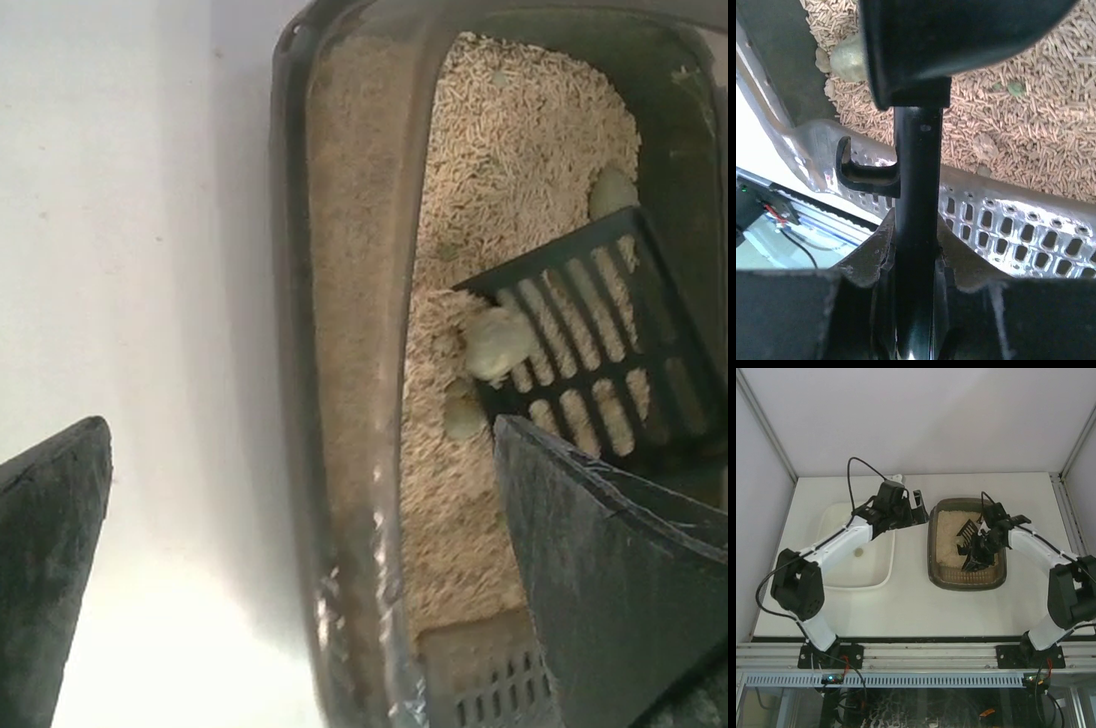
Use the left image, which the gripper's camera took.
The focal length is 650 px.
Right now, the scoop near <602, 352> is 0.197 m from the gripper tips.
